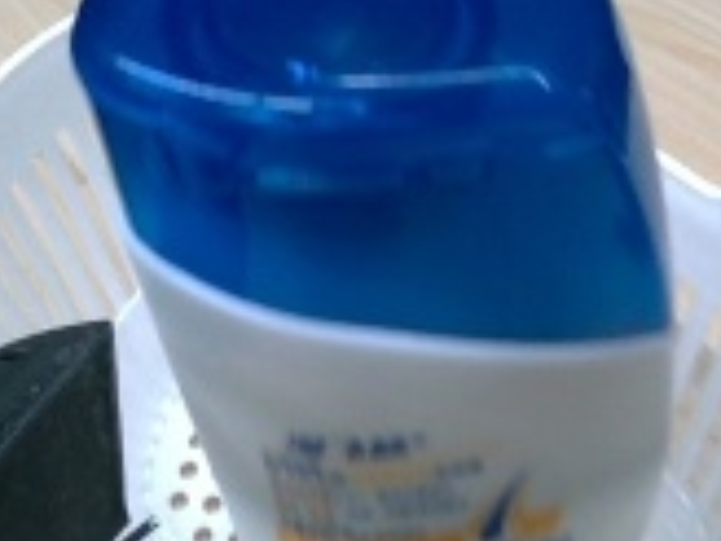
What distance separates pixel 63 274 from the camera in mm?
204

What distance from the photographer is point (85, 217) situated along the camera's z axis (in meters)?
0.208

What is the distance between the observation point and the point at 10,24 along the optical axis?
37.6 centimetres

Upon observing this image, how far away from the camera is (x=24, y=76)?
18.6cm

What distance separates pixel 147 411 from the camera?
0.238m

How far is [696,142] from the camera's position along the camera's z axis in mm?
309

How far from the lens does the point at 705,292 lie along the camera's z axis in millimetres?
180

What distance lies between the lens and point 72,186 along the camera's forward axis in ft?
0.664

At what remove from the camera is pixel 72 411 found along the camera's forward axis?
0.276 ft
